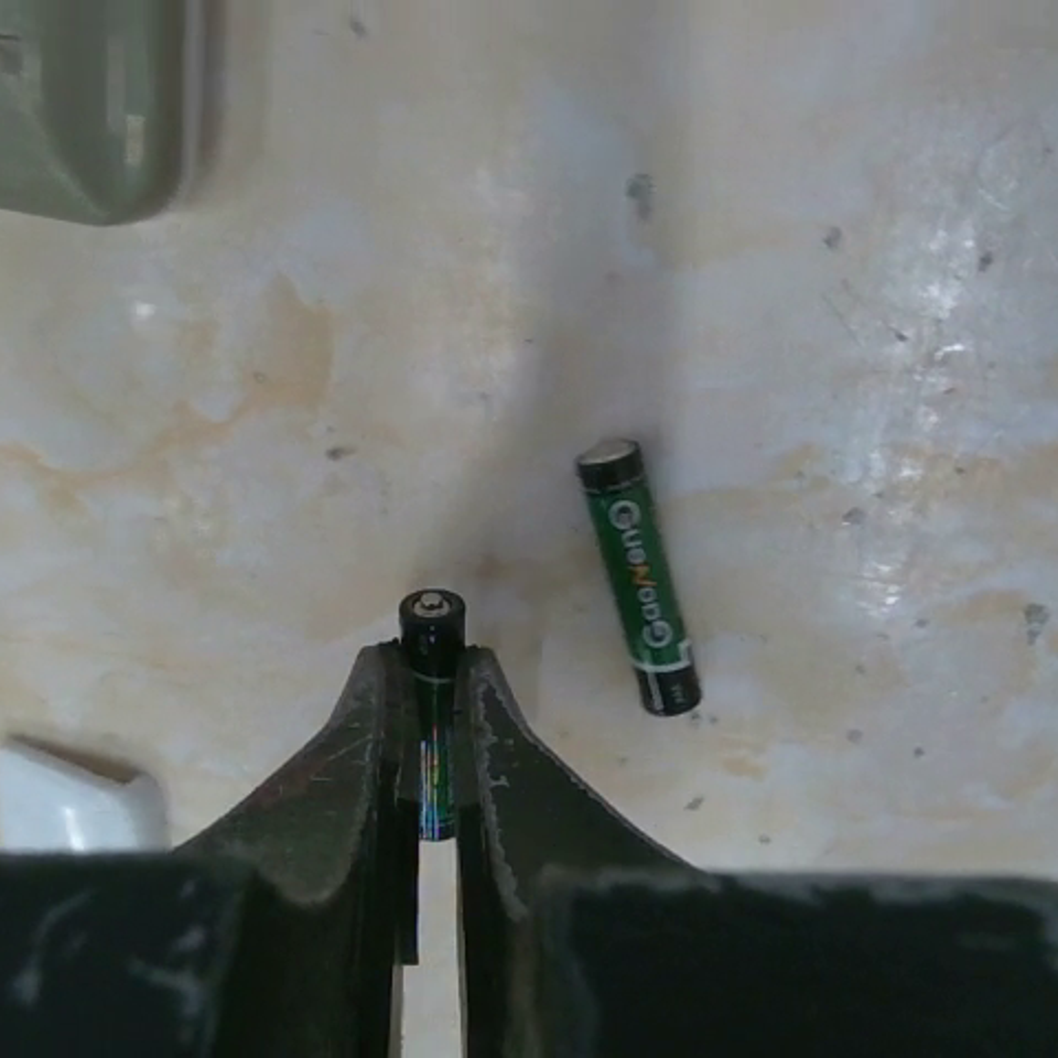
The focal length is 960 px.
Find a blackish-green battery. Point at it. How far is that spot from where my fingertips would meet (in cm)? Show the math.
Where the fingertips would meet: pixel (437, 667), depth: about 14.9 cm
Blackish-green battery: pixel (616, 483), depth: about 13.7 cm
Ahead = object depth - fingertip depth = 13.7 - 14.9 = -1.2 cm
Right of the fingertips: about 2.6 cm
Down from the fingertips: about -2.8 cm
Straight-line distance = sqrt(ahead^2 + right^2 + down^2) = sqrt((-1.2)^2 + 2.6^2 + (-2.8)^2) = 4.0 cm
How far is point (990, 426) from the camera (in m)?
0.130
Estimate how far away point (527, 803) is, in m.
0.086
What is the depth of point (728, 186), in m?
0.126
